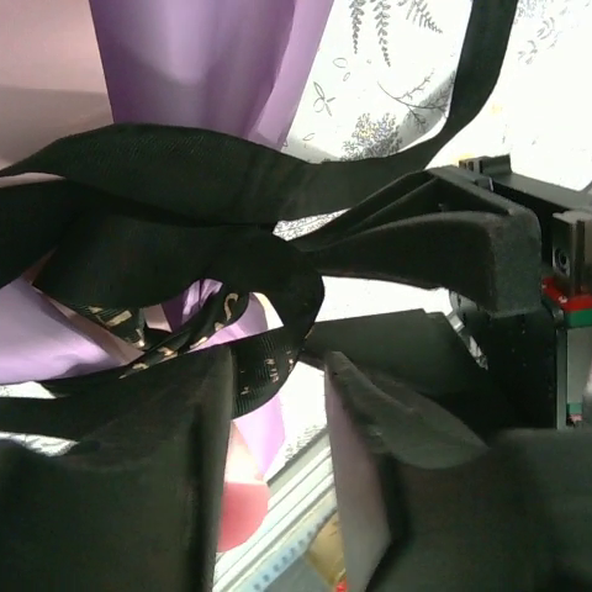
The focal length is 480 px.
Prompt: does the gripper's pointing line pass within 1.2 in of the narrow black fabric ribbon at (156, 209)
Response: No.

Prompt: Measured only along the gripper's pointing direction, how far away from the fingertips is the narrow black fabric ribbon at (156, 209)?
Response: That'd be 23 mm.

